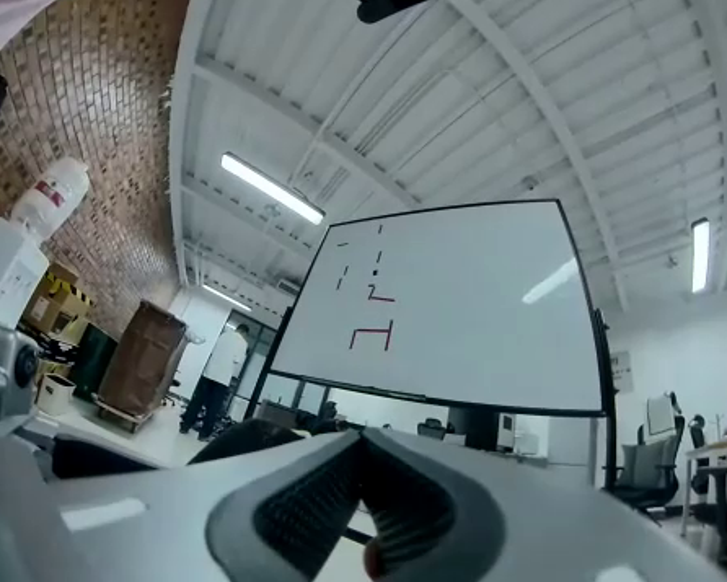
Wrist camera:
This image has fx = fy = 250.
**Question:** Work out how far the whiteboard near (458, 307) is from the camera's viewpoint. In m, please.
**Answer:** 0.81

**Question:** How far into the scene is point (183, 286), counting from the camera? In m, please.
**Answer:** 4.61

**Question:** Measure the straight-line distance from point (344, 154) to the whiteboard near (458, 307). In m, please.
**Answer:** 1.91

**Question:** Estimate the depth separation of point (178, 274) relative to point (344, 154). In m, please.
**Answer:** 2.42

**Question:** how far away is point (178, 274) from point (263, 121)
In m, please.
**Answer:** 4.08

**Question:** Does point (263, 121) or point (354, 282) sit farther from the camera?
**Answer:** point (263, 121)

